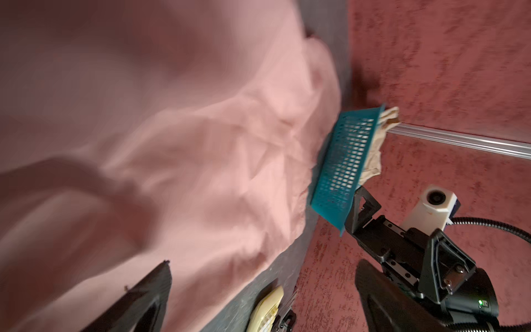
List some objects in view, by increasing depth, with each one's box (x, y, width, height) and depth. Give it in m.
- teal plastic basket: [311, 105, 74, 129], 0.507 m
- beige cloth: [358, 107, 42, 78], 0.656 m

